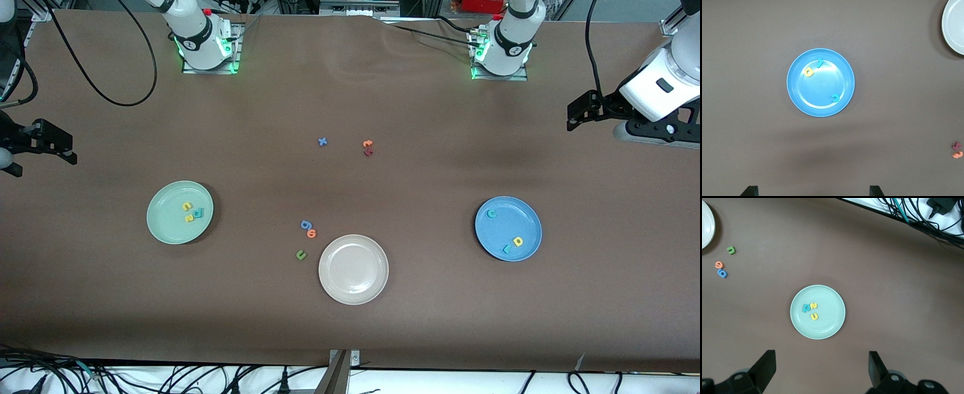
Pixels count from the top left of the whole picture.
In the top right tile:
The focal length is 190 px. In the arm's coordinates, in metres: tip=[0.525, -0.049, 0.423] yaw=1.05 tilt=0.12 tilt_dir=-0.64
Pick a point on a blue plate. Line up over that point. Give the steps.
Blue plate: at (820, 92)
Spot straight below the gripper: (824, 110)
Error right in the picture: about -0.013 m
Error up in the picture: about 0.053 m
Picture right, in the arm's axes = (cos(yaw), sin(yaw)) = (cos(1.05), sin(1.05)) = (0.498, 0.867)
Picture up, in the arm's axes = (-sin(yaw), cos(yaw)) = (-0.867, 0.498)
Move = error right * picture right + error up * picture up = -0.013 * (0.498, 0.867) + 0.053 * (-0.867, 0.498) = (-0.052, 0.015) m
New position = tip + move = (0.525, -0.049) + (-0.052, 0.015) = (0.473, -0.034) m
Length of the move = sqrt((-0.052)^2 + 0.015^2) = 0.054 m
Lined up to begin with (within 0.02 m)? 0.054 >= 0.02, so no
